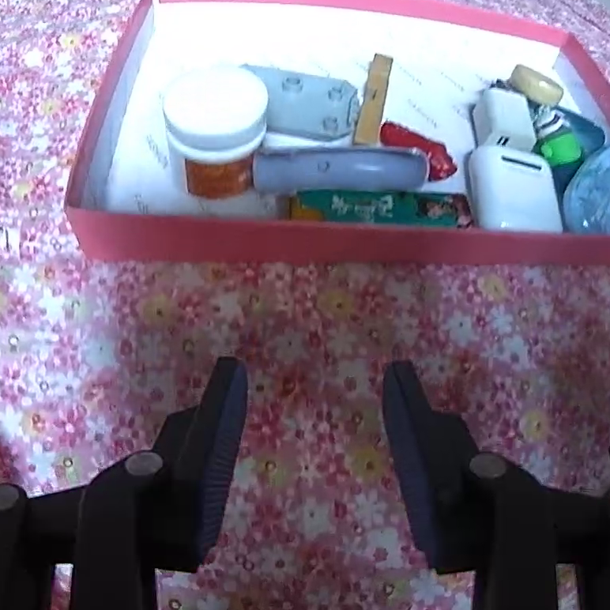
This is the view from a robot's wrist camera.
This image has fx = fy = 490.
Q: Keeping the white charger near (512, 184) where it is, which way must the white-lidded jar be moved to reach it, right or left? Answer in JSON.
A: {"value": "right"}
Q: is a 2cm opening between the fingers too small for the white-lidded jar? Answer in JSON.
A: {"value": true}
